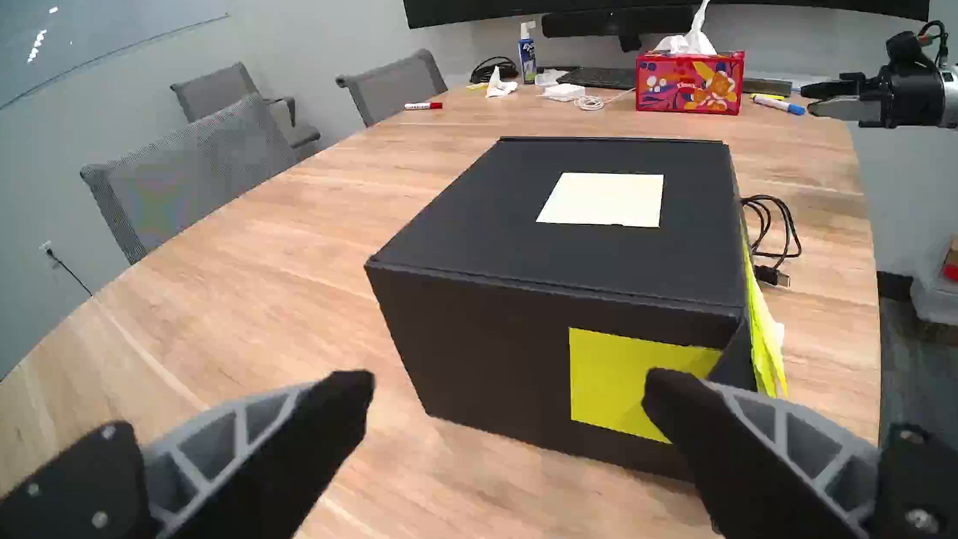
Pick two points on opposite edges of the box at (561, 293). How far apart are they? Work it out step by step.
Actual size ≈ 26.6 cm
Edge pixels: (559, 452), (563, 137)
Size in pixels = √((563 - 559)² + (452 - 137)²) = 315 px
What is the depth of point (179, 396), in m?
0.384
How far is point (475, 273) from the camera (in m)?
0.231
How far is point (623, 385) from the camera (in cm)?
23.0
